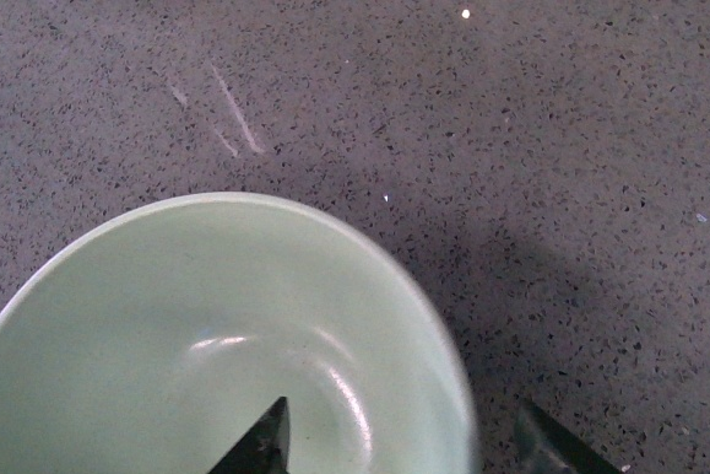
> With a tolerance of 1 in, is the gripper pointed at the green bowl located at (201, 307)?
no
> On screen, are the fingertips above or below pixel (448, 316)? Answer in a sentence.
In the image, the fingertips are below pixel (448, 316).
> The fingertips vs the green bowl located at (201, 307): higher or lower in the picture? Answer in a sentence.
The fingertips are lower in the picture.
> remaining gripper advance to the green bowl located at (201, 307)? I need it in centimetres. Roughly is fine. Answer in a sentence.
The approach depth from the fingertips to the green bowl located at (201, 307) is about 6 cm.
